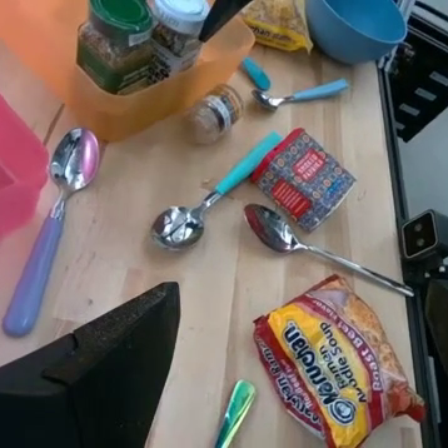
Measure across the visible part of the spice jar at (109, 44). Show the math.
Actual size ≈ 5.3 cm
Endpoints: (78, 44), (151, 46)
Apparent size = sqrt((151 - 78)^2 + (46 - 44)^2) = 73 px
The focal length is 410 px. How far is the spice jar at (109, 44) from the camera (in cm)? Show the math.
Distance = focal length * actual size / apparent size = 410 * 5.3 / 73 = 29.8 cm
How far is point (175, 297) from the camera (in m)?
0.105
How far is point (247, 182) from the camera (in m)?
0.403
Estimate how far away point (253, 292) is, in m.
0.349
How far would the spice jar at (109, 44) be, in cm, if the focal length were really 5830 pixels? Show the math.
Distance = focal length * actual size / apparent size = 5830 * 5.3 / 73 = 423.3 cm
